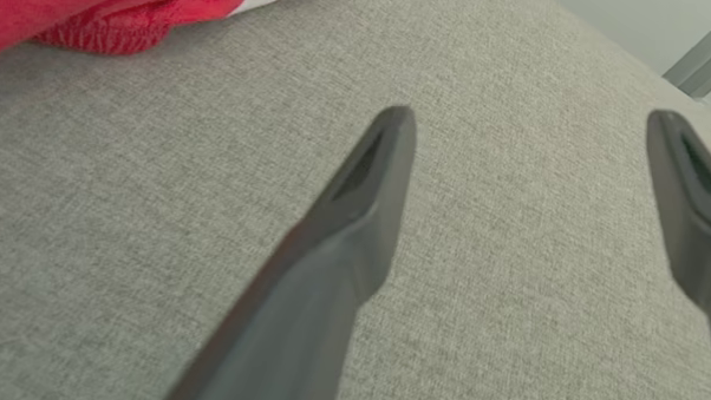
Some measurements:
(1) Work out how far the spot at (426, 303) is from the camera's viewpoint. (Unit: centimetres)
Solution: Approx. 20.5 cm
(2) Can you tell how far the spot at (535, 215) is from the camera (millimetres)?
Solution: Approx. 246 mm
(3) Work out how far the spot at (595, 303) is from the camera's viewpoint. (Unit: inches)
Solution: Approx. 9.1 in
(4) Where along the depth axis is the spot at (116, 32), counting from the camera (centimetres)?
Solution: Approx. 19.7 cm
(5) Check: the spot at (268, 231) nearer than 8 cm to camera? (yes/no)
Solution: No
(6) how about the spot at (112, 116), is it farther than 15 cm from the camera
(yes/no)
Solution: Yes
